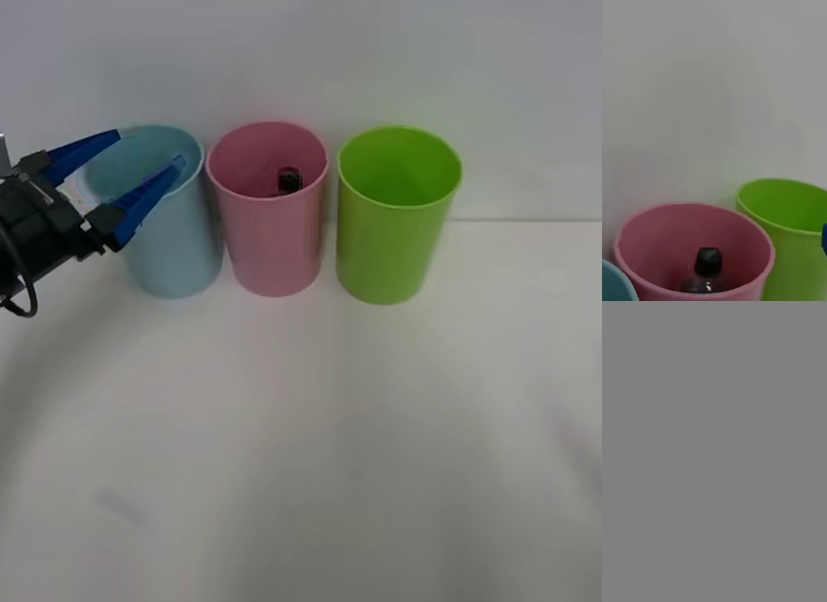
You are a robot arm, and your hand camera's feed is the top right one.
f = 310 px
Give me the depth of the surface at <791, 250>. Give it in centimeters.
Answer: 36.9
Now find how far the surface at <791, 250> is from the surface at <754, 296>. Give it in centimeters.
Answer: 10.3
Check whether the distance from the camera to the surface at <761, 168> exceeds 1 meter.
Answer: Nope
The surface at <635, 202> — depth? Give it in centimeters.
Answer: 37.5
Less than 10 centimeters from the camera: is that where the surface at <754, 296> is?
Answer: Nope
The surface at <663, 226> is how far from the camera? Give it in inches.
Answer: 15.1
